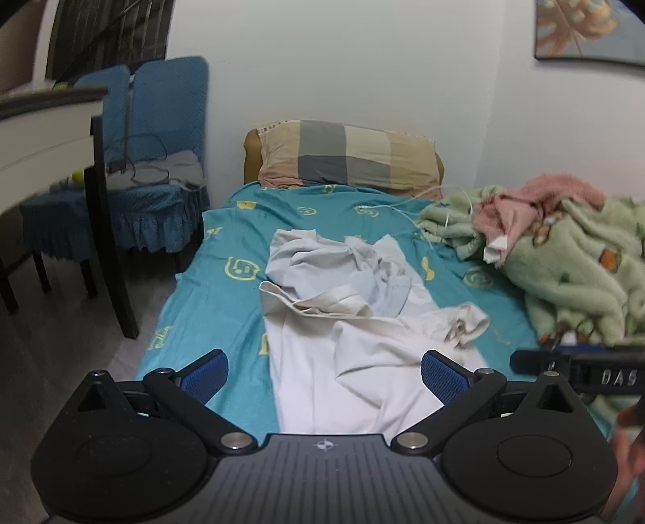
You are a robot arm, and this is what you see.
camera depth of pixel 245,425 (cm) = 27.6
pixel 80,368 distance to camera (cm) = 70.1
deeper object, pixel 261,56 vs pixel 221,179 = pixel 221,179
distance from pixel 80,368 to pixel 261,56 (cm) = 138.8
pixel 385,191 observed depth (cm) = 104.4
